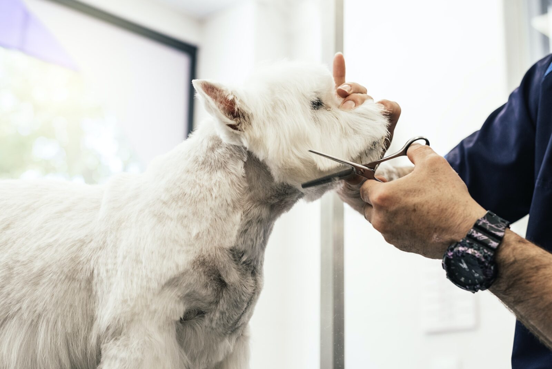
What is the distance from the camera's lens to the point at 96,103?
2.22 m

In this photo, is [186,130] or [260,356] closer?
[260,356]

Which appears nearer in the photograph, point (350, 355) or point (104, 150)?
point (350, 355)

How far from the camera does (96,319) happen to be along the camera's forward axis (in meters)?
0.58

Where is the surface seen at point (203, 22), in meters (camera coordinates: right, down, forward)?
(-0.41, -0.91, 2.37)

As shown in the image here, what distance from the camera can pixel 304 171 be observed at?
0.69 m

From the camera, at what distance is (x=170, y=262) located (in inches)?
22.8

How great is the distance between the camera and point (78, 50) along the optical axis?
2.13 metres

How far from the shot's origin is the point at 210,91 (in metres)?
0.63

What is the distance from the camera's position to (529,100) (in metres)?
0.93

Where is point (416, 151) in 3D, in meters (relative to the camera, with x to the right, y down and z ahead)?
(0.23, -0.05, 0.69)

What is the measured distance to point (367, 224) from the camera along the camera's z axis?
101 cm

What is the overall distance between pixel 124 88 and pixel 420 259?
1.89 meters

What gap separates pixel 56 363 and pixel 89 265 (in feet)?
0.46

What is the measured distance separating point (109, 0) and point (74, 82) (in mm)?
473

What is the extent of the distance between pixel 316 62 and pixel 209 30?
5.51 ft

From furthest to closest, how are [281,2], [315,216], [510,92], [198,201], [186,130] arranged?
[186,130]
[281,2]
[315,216]
[510,92]
[198,201]

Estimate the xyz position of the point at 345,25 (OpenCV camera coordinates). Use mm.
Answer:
(168, -383, 1015)

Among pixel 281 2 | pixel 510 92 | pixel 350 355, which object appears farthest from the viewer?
pixel 281 2

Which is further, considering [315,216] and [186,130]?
[186,130]

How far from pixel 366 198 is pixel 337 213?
24 centimetres

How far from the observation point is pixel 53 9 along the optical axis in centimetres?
205

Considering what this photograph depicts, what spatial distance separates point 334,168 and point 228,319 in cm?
29
